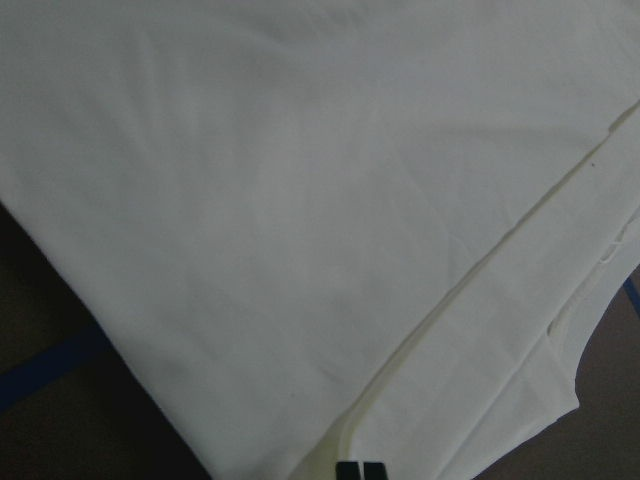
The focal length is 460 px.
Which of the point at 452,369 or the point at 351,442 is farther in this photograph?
the point at 452,369

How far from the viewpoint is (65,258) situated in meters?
0.155

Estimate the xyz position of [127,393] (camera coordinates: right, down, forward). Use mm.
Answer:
(-66, 53, 159)

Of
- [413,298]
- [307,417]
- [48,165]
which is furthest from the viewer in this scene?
[413,298]

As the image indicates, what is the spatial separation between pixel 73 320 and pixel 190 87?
3.81 inches

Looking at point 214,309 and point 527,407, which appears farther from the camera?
point 527,407

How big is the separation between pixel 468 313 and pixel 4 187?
202 mm

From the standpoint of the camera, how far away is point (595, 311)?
0.904 ft

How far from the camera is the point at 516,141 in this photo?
0.874 ft

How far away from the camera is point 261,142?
19.5 centimetres

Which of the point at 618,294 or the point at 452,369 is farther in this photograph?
the point at 618,294

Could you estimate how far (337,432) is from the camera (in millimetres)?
191

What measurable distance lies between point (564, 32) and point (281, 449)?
30.8 centimetres

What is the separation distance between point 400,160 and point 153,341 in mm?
139

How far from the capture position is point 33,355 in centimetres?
14.8

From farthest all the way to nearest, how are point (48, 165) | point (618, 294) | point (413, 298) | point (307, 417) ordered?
point (618, 294)
point (413, 298)
point (307, 417)
point (48, 165)

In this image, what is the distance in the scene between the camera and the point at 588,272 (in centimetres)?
27.7

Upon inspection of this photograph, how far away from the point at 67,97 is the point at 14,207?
0.043 metres

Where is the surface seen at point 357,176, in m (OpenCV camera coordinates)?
(0.017, -0.029, 0.215)

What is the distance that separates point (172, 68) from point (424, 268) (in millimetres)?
142

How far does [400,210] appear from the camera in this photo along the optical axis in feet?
0.732

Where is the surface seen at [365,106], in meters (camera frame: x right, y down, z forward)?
(0.021, -0.063, 0.222)

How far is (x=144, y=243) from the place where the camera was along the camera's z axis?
0.167 m
